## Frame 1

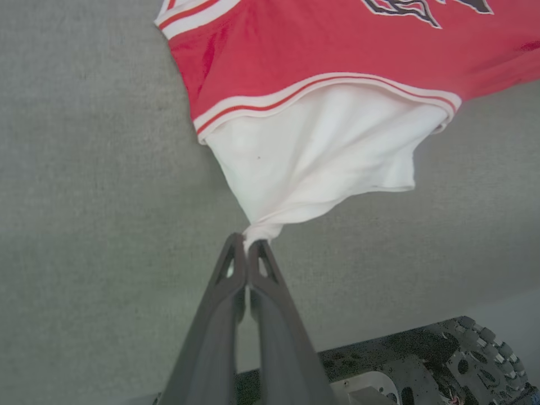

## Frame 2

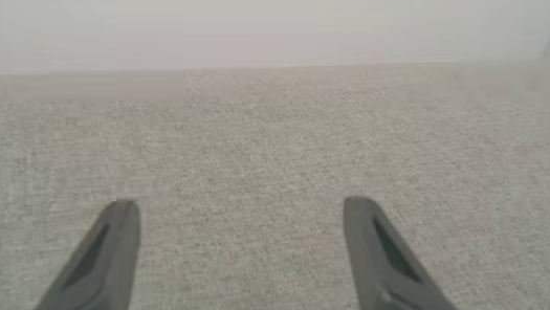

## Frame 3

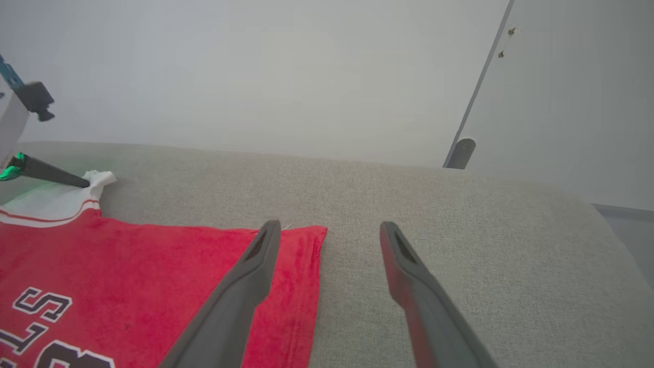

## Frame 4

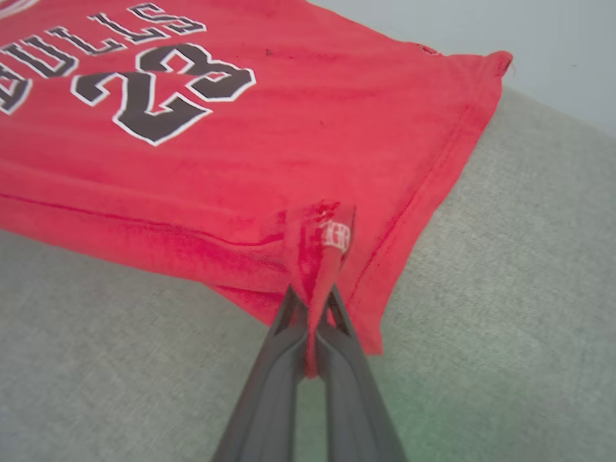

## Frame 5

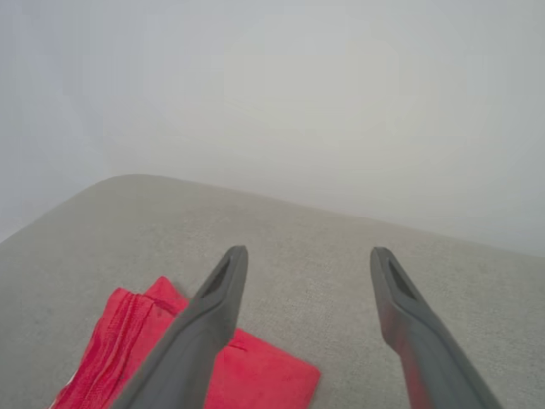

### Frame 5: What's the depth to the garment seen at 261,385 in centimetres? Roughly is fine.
26 centimeters.

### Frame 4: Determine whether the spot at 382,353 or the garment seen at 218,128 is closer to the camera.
The spot at 382,353.

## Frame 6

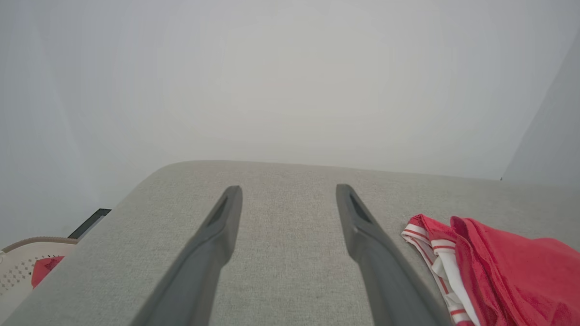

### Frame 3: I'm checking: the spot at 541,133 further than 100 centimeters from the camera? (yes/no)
No.

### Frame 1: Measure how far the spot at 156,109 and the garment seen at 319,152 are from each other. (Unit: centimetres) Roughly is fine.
11 centimeters.

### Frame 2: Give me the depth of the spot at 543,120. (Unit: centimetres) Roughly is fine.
28 centimeters.

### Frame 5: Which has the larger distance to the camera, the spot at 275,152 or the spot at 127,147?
The spot at 127,147.

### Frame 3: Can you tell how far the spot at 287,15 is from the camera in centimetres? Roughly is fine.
40 centimeters.

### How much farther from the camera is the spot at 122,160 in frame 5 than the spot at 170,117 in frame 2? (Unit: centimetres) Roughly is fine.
86 centimeters.

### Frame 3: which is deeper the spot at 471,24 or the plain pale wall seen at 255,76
The plain pale wall seen at 255,76.

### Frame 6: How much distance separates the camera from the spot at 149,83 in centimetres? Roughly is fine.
66 centimeters.

